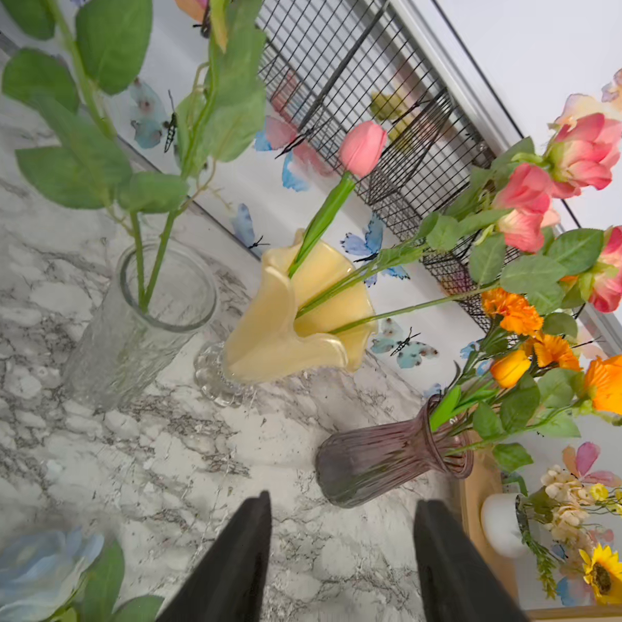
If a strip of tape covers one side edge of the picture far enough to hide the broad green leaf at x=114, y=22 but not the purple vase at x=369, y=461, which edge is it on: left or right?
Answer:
left
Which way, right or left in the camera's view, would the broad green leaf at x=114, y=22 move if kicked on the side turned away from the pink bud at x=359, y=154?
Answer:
right
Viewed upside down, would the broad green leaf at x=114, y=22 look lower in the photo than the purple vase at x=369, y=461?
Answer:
yes
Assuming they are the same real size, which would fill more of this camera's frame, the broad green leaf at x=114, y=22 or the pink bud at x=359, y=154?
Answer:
the broad green leaf
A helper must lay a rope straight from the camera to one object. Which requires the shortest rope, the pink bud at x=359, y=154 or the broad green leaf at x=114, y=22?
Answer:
the broad green leaf
